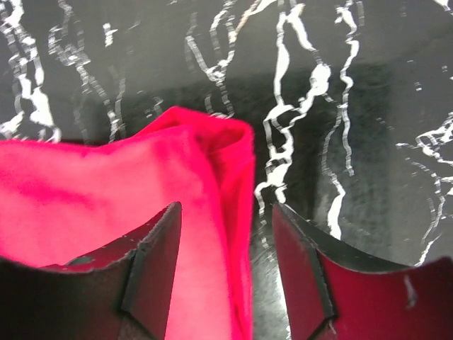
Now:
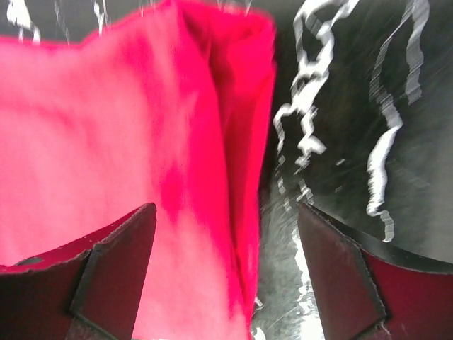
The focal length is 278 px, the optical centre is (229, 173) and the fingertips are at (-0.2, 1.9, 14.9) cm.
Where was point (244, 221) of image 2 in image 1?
[240, 273]
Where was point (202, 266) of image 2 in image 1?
[207, 316]
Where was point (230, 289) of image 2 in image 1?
[231, 333]
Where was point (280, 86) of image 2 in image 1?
[258, 170]
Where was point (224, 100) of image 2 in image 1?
[220, 183]
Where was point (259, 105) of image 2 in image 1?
[244, 182]
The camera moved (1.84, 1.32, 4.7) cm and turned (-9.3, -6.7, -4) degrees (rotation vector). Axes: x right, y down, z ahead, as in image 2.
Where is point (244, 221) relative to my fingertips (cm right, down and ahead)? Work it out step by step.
Match in image 1: (240, 273)
Lens distortion: small
With the camera's turn undone = (240, 273) rotated by (9.3, 6.7, 4) degrees = (266, 227)
Shift in x = 266 - 244 = 22 px
Pixels from centre = 266 - 229 = 37 px
Depth = (focal length × move right - pixels from centre × move ahead) / shift = (278 × 1.84 - 37 × 4.7) / 22 = (511.52 - 173.9) / 22 = 337.62 / 22 = 15.3 cm
Right of the camera = (x - centre x) × depth / focal length = (244 - 229) × 15.3 / 278 = 0.8 cm
Down from the camera = (y - centre y) × depth / focal length = (221 - 173) × 15.3 / 278 = 2.6 cm
Offset = (right, down, depth) - fingertips = (0.8, 2.6, 15.3) - (-0.2, 1.9, 14.9) = (1.0, 0.7, 0.4) cm
Would closing now pinch that exact spot? yes
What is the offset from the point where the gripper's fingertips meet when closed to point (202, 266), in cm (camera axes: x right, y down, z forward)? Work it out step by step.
Match in image 1: (207, 316)
Lens distortion: small
With the camera's turn undone = (207, 316) rotated by (9.3, 6.7, 4) degrees = (232, 262)
Shift in x = 232 - 202 = 30 px
Pixels from centre = 232 - 229 = 3 px
Depth = (focal length × move right - pixels from centre × move ahead) / shift = (278 × 1.84 - 3 × 4.7) / 30 = (511.52 - 14.1) / 30 = 497.42 / 30 = 16.6 cm
Right of the camera = (x - centre x) × depth / focal length = (202 - 229) × 16.6 / 278 = -1.6 cm
Down from the camera = (y - centre y) × depth / focal length = (266 - 173) × 16.6 / 278 = 5.6 cm
Offset = (right, down, depth) - fingertips = (-1.6, 5.6, 16.6) - (-0.2, 1.9, 14.9) = (-1.4, 3.7, 1.7) cm
Would closing now pinch that exact spot? no
